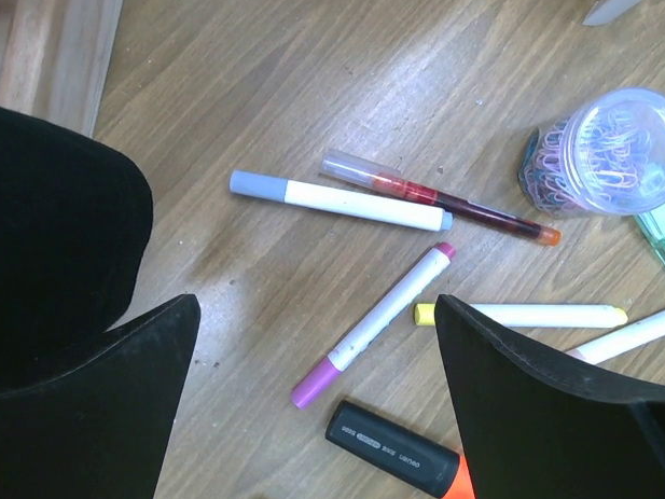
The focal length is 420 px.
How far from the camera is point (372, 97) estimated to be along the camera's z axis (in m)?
0.240

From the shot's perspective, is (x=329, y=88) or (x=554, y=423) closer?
(x=554, y=423)

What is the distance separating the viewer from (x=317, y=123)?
23.8 cm

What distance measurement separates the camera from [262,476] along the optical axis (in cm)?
23.9

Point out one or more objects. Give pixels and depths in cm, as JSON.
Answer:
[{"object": "worktop", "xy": [310, 74], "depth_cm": 23.7}]

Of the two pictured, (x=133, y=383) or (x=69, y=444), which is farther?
(x=133, y=383)

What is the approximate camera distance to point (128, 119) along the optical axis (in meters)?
0.232

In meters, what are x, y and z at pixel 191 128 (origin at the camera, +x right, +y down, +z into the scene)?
(-0.078, -0.067, 0.234)

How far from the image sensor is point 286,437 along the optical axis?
9.43 inches

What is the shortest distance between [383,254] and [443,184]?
5.3cm

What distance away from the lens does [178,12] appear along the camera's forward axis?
23.2 cm

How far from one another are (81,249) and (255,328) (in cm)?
13.1

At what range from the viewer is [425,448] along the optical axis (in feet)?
0.759

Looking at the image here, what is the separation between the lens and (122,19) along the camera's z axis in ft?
0.756

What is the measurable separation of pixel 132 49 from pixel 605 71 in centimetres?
27.2

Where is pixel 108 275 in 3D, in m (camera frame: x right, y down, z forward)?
(-0.071, 0.008, 0.133)

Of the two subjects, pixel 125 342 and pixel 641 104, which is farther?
pixel 641 104

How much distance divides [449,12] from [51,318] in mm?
248
